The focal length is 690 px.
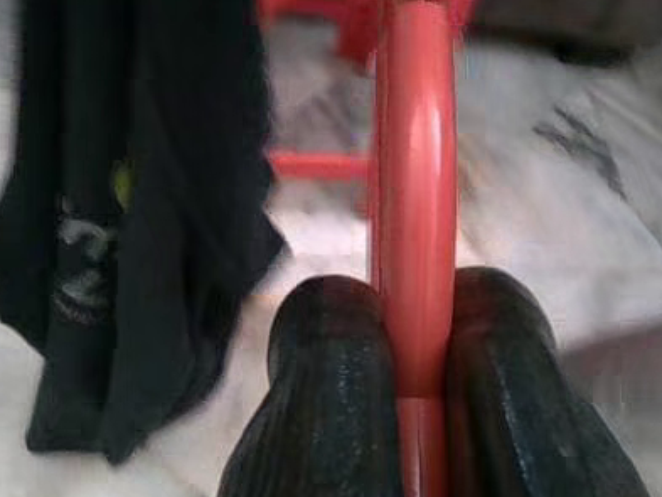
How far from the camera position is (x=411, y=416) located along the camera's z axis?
7.8cm

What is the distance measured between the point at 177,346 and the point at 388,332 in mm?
379

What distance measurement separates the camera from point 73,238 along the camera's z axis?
1.345ft

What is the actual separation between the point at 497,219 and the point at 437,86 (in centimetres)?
100.6

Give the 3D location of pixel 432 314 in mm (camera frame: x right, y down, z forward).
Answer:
(12, 8, 81)

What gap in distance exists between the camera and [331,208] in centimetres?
100.5

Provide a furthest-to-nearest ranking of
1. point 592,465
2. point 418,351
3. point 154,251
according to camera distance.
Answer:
point 154,251
point 418,351
point 592,465

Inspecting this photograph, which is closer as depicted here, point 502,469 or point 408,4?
point 502,469

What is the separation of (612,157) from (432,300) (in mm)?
1228

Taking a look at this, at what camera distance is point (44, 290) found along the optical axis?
46.5cm

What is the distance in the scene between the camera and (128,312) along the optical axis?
1.375 feet

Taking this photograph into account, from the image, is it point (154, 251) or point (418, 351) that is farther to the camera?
point (154, 251)

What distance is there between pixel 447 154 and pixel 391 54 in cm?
1.6

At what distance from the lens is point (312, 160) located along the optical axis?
0.87m

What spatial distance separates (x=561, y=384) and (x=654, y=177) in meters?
1.27

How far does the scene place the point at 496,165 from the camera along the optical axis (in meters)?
1.12

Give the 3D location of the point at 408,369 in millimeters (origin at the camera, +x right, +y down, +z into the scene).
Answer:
(9, 14, 80)

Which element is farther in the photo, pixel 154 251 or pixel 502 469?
pixel 154 251

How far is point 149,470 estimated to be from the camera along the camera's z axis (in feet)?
2.54

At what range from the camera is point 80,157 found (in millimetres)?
360

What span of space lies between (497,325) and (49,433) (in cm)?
68.7

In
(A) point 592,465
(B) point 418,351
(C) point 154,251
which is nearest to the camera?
(A) point 592,465

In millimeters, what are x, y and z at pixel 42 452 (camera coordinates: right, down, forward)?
(-300, 213, 721)
